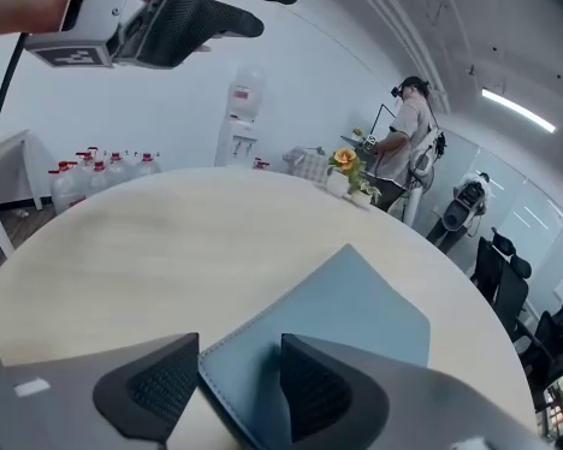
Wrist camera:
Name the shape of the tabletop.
Round
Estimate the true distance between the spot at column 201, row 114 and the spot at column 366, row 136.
Around 2.430 m, point to point.
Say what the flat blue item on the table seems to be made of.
Leather or imitation leather
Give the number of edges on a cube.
12 edges
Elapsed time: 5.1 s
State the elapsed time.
The elapsed time is 5.1 seconds.
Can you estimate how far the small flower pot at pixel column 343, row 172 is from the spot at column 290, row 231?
Looks like 0.349 m.
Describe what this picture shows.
A gripper reaches toward a flat blue item with stitched edges on a pale round table, with flowers, large water bottles, a water dispenser, office chairs and two people wearing gear in the room behind.
